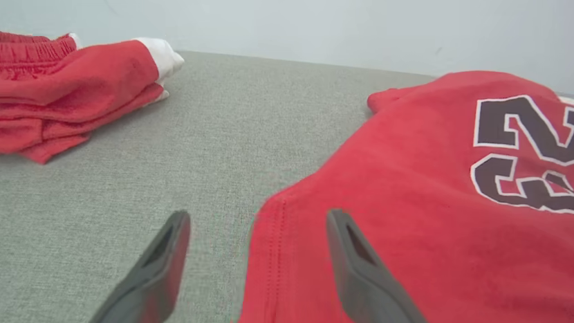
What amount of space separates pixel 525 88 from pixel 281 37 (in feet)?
1.439

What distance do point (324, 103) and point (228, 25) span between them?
35.9cm

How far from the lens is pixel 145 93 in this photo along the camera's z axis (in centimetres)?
28.0

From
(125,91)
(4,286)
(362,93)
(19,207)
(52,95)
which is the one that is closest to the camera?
(4,286)

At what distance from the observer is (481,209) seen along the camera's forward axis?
8.05 inches

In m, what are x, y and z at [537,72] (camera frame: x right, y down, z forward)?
(0.467, -0.165, 0.691)

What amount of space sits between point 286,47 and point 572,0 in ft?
1.601

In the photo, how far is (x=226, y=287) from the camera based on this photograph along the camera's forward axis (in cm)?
17.4

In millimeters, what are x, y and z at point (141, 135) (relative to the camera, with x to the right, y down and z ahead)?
(-118, -21, 267)

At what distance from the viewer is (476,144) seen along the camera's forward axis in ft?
0.847

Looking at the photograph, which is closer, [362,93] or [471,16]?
[362,93]

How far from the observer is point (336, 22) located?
633 millimetres

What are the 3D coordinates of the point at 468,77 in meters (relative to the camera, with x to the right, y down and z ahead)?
(0.152, -0.069, 0.310)

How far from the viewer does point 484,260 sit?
0.622 ft

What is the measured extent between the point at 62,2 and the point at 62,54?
439mm

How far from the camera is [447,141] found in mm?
259

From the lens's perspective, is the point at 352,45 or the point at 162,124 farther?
the point at 352,45

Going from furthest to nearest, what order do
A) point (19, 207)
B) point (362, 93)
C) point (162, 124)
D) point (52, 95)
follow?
1. point (362, 93)
2. point (162, 124)
3. point (52, 95)
4. point (19, 207)

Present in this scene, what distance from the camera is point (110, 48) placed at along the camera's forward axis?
0.796 feet

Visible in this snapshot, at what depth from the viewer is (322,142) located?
0.940 feet

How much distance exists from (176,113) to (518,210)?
267mm

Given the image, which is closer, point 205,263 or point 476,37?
point 205,263

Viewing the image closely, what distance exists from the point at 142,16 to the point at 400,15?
17.62 inches
